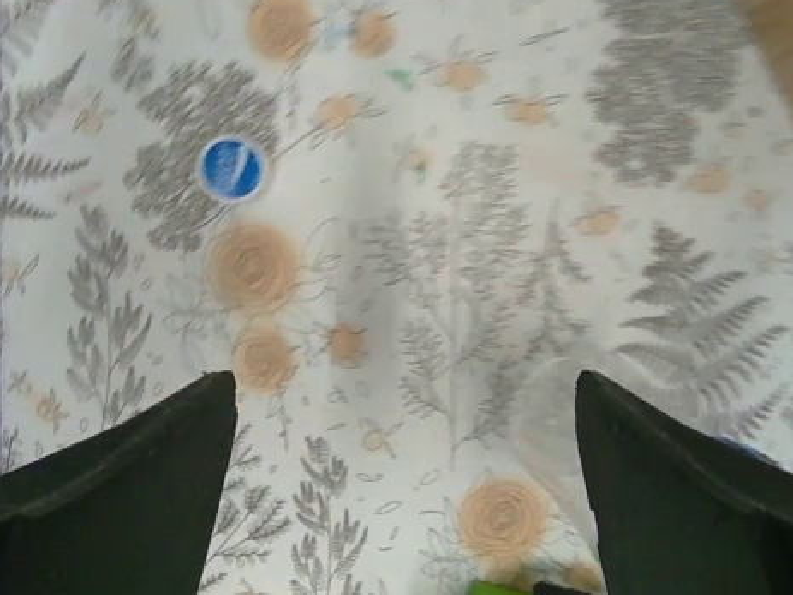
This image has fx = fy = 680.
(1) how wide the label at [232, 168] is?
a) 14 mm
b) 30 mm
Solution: b
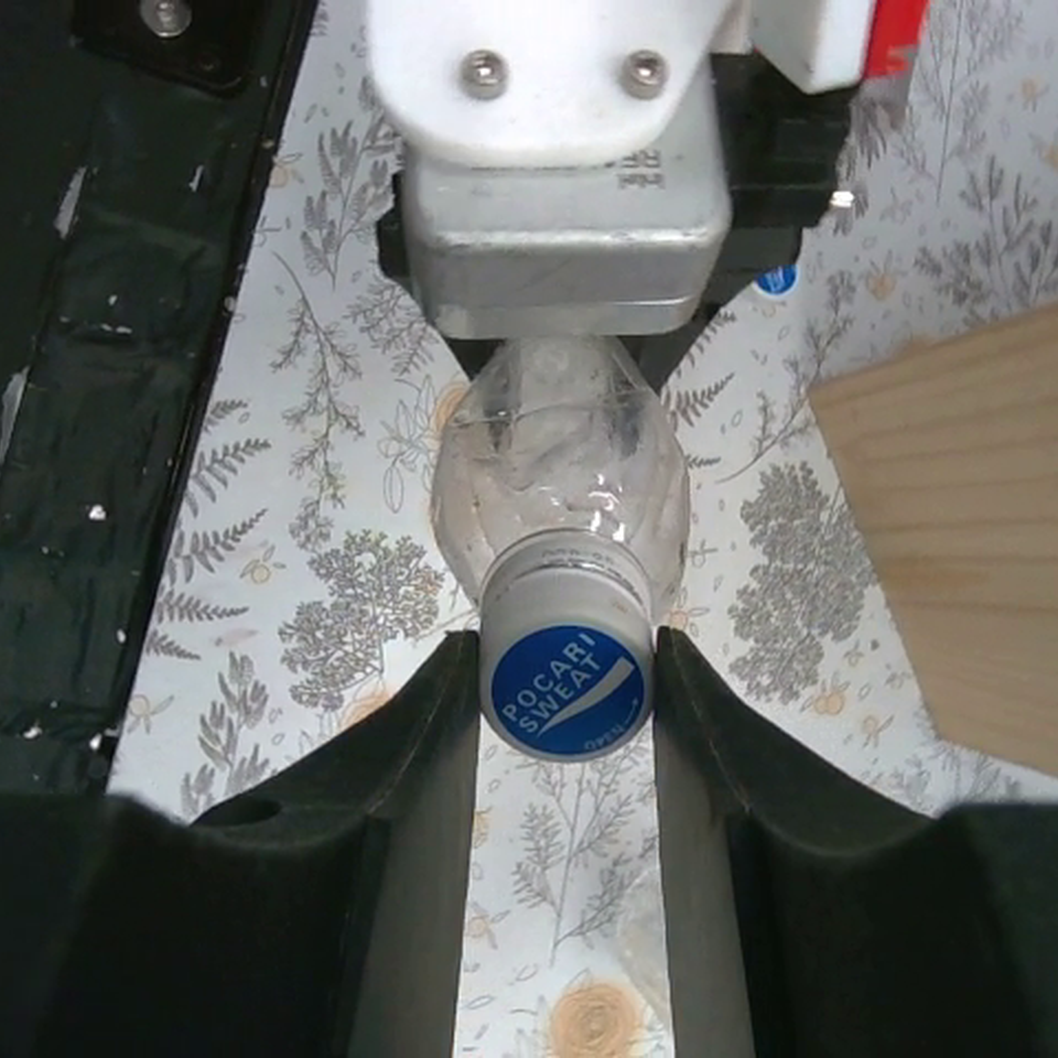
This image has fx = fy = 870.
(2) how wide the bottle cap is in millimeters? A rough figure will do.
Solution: 27 mm.
